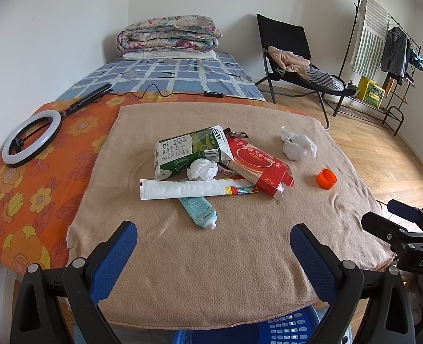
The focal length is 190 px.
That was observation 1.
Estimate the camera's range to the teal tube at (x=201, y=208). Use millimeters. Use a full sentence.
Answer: From where the picture was taken, the teal tube at (x=201, y=208) is about 282 millimetres away.
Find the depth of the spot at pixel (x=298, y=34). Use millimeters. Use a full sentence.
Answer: Along the camera's viewing axis, the spot at pixel (x=298, y=34) is 1293 millimetres out.
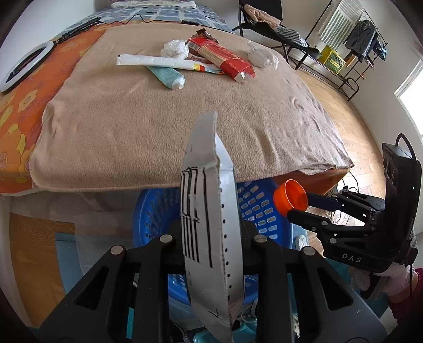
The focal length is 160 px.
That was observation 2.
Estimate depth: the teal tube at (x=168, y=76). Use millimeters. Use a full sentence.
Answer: In this image, the depth of the teal tube at (x=168, y=76) is roughly 223 millimetres.
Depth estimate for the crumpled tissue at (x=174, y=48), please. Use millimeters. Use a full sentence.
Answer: Relative to the camera, the crumpled tissue at (x=174, y=48) sits at a depth of 216 millimetres.
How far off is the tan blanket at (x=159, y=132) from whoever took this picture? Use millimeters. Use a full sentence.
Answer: The range from the camera to the tan blanket at (x=159, y=132) is 187 millimetres.
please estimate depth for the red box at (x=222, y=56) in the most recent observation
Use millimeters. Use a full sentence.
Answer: The red box at (x=222, y=56) in the most recent observation appears at a camera distance of 273 millimetres.
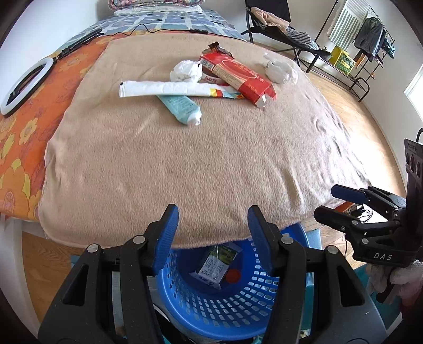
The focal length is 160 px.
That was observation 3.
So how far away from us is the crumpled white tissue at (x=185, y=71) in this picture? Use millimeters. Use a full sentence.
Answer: In this image, the depth of the crumpled white tissue at (x=185, y=71) is roughly 203 millimetres.
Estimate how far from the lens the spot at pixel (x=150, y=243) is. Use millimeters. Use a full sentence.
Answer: The estimated depth of the spot at pixel (x=150, y=243) from the camera is 74 millimetres.
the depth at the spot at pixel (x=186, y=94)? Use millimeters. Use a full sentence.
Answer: The camera's distance to the spot at pixel (x=186, y=94) comes out to 219 millimetres.
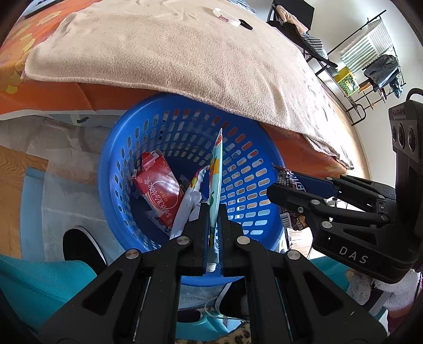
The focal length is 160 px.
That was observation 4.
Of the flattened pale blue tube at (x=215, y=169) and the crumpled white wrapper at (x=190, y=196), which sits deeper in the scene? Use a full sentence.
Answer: Checking the flattened pale blue tube at (x=215, y=169) against the crumpled white wrapper at (x=190, y=196), the farther from the camera turns out to be the crumpled white wrapper.
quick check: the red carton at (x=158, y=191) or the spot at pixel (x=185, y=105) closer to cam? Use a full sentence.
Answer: Between the spot at pixel (x=185, y=105) and the red carton at (x=158, y=191), the nearer to the camera turns out to be the spot at pixel (x=185, y=105).
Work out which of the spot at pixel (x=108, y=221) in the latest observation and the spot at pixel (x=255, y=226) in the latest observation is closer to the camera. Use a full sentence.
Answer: The nearer to the camera, of the spot at pixel (x=108, y=221) in the latest observation and the spot at pixel (x=255, y=226) in the latest observation, is the spot at pixel (x=108, y=221) in the latest observation.
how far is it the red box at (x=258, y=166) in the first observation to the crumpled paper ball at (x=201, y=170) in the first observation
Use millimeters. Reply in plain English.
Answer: Straight-line distance, the red box at (x=258, y=166) in the first observation to the crumpled paper ball at (x=201, y=170) in the first observation: 116 millimetres.
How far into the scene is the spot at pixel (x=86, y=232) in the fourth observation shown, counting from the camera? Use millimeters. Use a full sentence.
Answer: Seen from the camera, the spot at pixel (x=86, y=232) in the fourth observation shown lies at a depth of 266 millimetres.
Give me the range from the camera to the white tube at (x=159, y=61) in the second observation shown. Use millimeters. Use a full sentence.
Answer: The white tube at (x=159, y=61) in the second observation shown is at a depth of 216 millimetres.
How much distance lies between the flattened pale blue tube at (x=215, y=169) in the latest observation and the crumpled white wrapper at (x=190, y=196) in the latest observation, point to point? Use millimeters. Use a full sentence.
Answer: A straight line from the flattened pale blue tube at (x=215, y=169) in the latest observation to the crumpled white wrapper at (x=190, y=196) in the latest observation would be 235 millimetres long.
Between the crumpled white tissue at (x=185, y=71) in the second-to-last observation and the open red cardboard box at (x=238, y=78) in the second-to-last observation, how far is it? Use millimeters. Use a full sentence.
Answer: A string stretched from the open red cardboard box at (x=238, y=78) in the second-to-last observation to the crumpled white tissue at (x=185, y=71) in the second-to-last observation would measure 97 millimetres.
